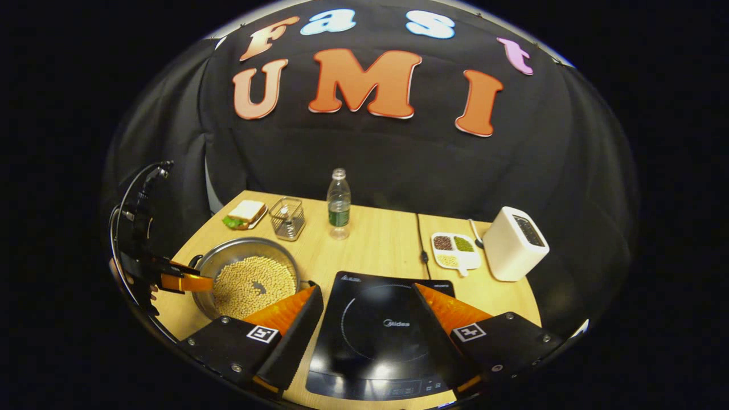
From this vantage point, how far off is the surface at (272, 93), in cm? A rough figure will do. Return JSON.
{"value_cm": 48}
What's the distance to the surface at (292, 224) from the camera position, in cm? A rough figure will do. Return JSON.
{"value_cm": 46}
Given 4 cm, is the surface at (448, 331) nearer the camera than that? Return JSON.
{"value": false}
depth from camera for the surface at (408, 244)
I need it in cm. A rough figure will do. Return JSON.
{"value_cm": 50}
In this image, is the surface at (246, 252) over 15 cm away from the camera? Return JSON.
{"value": true}
